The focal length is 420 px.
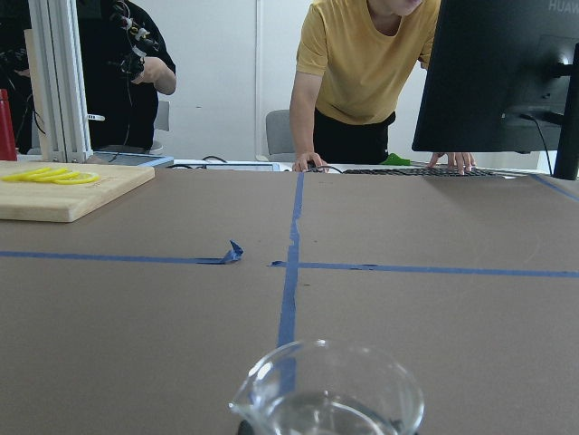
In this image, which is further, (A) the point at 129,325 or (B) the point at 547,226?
(B) the point at 547,226

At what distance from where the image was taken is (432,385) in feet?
0.70

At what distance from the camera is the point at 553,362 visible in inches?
9.29

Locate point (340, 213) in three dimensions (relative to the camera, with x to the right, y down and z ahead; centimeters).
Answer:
(6.0, -0.3, 50.5)

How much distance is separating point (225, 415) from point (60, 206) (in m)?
0.34

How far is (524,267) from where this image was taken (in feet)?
1.20

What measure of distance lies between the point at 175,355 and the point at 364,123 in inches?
60.48

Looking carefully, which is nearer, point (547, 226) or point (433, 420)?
point (433, 420)

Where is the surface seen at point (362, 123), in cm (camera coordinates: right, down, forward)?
(28.4, -36.5, 165.8)

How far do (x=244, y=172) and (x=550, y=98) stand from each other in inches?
24.17

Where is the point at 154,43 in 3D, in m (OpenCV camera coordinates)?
(-0.459, -0.578, 1.406)

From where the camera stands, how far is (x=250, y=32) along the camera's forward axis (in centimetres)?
242.8

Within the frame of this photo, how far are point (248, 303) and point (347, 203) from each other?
11.42 inches

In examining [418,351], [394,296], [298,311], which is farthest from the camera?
[394,296]

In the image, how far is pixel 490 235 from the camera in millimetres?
444

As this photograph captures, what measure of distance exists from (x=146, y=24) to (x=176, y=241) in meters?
1.49

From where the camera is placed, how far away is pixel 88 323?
0.26 meters

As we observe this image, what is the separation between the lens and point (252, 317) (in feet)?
0.90

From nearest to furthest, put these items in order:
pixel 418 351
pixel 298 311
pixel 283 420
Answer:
pixel 283 420, pixel 418 351, pixel 298 311

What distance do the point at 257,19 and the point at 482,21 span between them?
1.95 m

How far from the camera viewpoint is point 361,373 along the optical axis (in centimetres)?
21.9

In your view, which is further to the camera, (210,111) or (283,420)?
(210,111)

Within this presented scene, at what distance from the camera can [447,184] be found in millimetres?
677
